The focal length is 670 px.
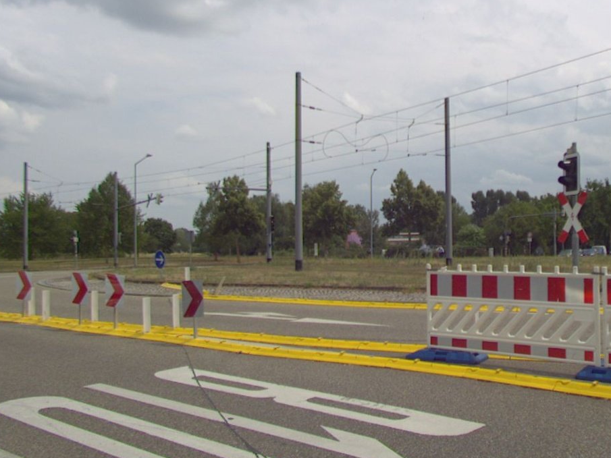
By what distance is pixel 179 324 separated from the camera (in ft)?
34.0

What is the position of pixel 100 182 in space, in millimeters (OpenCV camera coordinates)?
(-21637, -4866, 75417)

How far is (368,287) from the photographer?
16.4m

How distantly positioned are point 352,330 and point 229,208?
63.4 metres

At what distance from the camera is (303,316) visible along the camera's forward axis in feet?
38.0

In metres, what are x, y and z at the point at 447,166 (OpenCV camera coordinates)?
(7.42, -3.16, 34.49)

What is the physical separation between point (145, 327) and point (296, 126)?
20.9 meters

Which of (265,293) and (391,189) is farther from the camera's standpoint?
(391,189)

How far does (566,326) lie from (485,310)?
225 cm

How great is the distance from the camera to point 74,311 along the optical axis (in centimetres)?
1342

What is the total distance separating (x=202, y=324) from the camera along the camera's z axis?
1006cm

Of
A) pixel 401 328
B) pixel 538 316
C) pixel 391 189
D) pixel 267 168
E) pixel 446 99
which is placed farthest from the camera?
pixel 391 189

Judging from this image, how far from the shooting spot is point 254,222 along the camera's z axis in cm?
7306

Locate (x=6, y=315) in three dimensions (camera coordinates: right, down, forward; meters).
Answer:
(-5.41, 1.53, 13.04)

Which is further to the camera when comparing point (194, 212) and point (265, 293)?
point (194, 212)

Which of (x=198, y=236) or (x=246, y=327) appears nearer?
(x=246, y=327)

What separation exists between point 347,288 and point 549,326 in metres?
7.29

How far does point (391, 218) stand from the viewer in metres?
77.9

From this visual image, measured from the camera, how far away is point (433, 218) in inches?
3021

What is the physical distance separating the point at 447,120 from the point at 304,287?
20.4 meters

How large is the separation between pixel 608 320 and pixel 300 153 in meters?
21.6

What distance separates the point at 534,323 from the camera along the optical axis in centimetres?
964

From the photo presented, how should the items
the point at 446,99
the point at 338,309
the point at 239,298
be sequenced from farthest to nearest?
the point at 446,99
the point at 239,298
the point at 338,309
